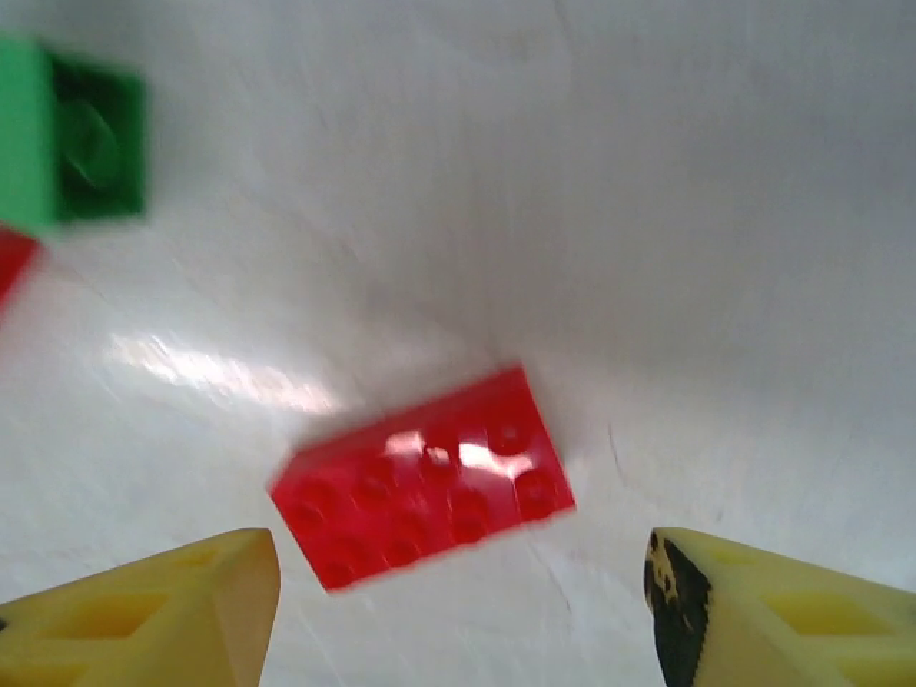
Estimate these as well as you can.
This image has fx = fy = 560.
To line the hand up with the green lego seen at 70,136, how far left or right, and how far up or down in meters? To point right at the green lego seen at 70,136, I need to shift 0.073 meters left and 0.062 meters up.
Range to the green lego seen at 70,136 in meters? Along the camera's viewing axis, the green lego seen at 70,136 is 0.104 meters out.
